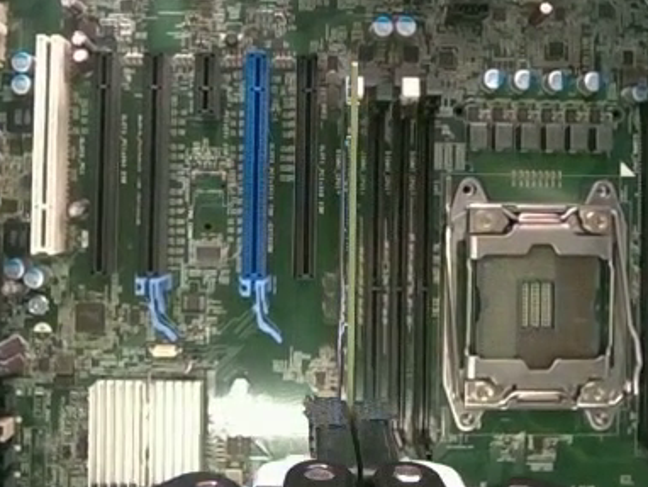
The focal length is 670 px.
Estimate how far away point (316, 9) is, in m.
0.28
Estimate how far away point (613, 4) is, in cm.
28.5
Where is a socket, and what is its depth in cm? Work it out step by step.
Location: (533, 302)
Edges: (541, 204), (541, 409)
Apparent size = 409 - 204 = 205 px
Actual size ~ 8.5 cm
Depth = focal length * actual size / apparent size = 670 * 8.5 / 205 = 27.8 cm
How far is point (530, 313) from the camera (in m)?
0.28
